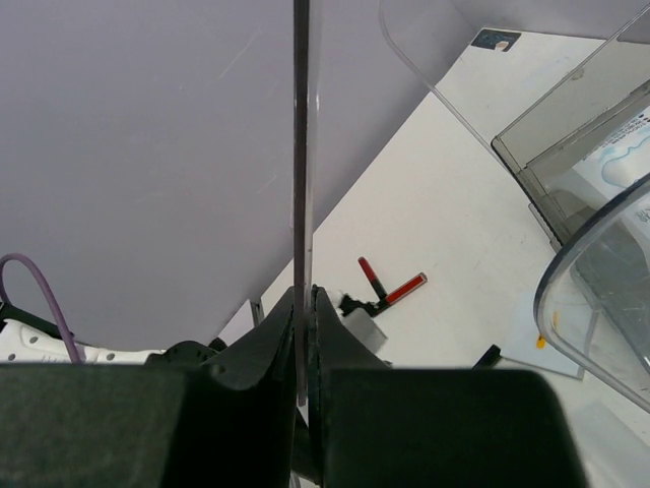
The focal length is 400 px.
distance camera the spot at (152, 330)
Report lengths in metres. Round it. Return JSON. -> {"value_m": 0.91}
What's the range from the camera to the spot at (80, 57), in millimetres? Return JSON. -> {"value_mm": 607}
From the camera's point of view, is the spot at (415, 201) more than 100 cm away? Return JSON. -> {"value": false}
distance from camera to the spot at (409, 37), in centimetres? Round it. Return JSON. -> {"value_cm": 74}
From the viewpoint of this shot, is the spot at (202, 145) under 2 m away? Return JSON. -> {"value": true}
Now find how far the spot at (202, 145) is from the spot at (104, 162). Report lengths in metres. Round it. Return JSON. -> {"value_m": 0.17}
